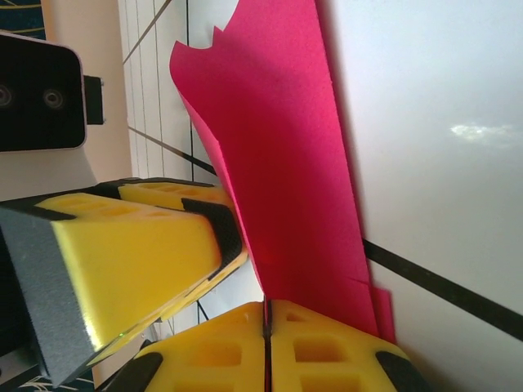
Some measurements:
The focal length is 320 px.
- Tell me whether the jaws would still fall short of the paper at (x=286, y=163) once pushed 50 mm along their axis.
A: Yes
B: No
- B: No
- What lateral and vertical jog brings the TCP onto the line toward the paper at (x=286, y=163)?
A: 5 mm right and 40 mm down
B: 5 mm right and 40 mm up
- B: 5 mm right and 40 mm up
